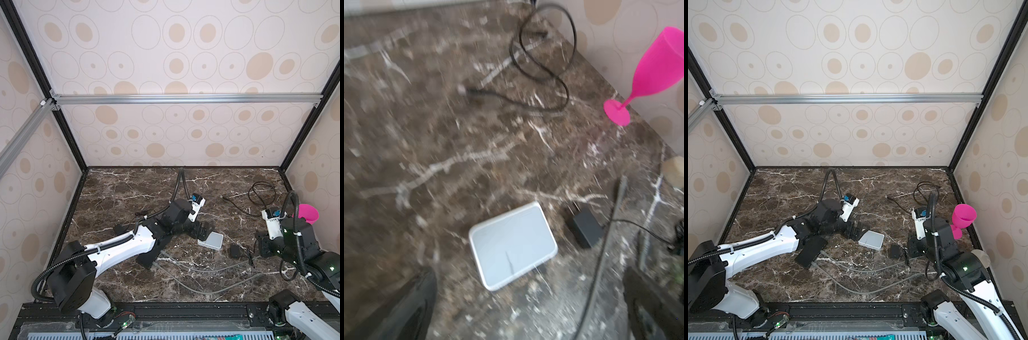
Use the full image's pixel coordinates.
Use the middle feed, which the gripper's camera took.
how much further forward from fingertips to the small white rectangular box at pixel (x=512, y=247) Roughly 11.3 cm
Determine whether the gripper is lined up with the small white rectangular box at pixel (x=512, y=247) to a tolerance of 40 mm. No
